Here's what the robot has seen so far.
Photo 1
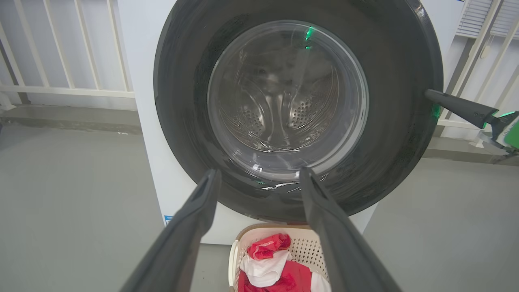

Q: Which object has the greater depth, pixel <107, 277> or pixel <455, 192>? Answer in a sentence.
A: Comparing pixel <107, 277> with pixel <455, 192>, the object at greater depth is pixel <455, 192>.
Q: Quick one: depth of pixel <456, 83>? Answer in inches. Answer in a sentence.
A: The camera is separated from pixel <456, 83> by 46.0 inches.
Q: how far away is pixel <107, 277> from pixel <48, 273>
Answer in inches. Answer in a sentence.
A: The distance of pixel <48, 273> from pixel <107, 277> is about 5.8 inches.
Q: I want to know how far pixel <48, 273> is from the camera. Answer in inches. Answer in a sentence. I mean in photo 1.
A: From where the picture was taken, pixel <48, 273> is about 18.2 inches away.
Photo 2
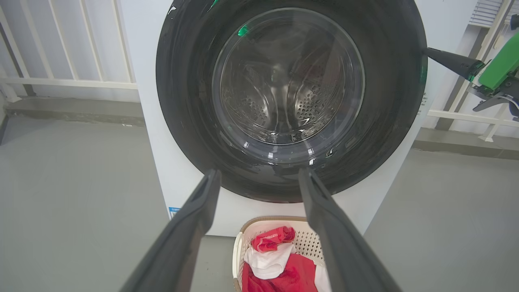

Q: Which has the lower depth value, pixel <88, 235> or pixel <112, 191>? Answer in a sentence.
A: Of pixel <88, 235> and pixel <112, 191>, the camera is closer to pixel <88, 235>.
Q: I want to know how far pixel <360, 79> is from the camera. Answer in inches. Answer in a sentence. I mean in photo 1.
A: Seen from the camera, pixel <360, 79> lies at a depth of 14.9 inches.
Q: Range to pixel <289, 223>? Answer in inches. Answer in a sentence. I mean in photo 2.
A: The distance from the camera to pixel <289, 223> is 21.7 inches.
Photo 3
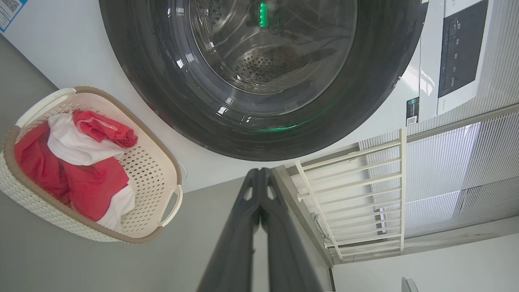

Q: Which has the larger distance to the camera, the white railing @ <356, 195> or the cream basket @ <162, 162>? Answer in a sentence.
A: Depth comparison of the white railing @ <356, 195> and the cream basket @ <162, 162>: the farther is the white railing.
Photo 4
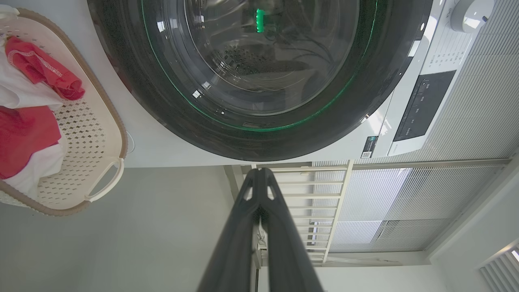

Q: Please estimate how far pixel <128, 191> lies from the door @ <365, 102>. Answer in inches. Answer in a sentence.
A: The direct distance between pixel <128, 191> and the door @ <365, 102> works out to 28.2 inches.
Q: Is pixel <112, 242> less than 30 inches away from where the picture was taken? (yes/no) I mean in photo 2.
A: yes
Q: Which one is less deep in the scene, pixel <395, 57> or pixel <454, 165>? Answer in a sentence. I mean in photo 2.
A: Pixel <395, 57> and pixel <454, 165> differ in depth, and the closer of them is pixel <395, 57>.
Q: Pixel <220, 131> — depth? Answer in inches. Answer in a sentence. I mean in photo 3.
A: Along the camera's viewing axis, pixel <220, 131> is 17.2 inches out.
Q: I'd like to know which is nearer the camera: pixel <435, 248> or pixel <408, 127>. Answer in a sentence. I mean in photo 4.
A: Between pixel <435, 248> and pixel <408, 127>, the one closer to the camera is pixel <408, 127>.
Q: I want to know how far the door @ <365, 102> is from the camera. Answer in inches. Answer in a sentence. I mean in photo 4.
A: Measured from the camera, the door @ <365, 102> is 13.4 inches away.
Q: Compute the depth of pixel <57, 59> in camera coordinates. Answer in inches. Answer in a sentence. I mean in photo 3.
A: Looking through the camera, pixel <57, 59> is about 15.9 inches away.
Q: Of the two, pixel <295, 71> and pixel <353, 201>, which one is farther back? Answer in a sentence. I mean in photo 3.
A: Between pixel <295, 71> and pixel <353, 201>, the one lying at greater depth is pixel <353, 201>.
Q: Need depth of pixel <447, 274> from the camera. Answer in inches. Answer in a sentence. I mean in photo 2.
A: Looking through the camera, pixel <447, 274> is about 23.7 inches away.
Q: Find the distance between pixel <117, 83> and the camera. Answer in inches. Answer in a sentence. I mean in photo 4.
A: Pixel <117, 83> has a depth from the camera of 15.1 inches.
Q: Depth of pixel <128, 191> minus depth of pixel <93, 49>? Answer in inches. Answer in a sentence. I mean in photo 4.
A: Along the viewing axis, pixel <128, 191> lies beyond pixel <93, 49> by 11.3 inches.
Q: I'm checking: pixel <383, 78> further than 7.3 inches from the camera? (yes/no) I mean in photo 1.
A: yes
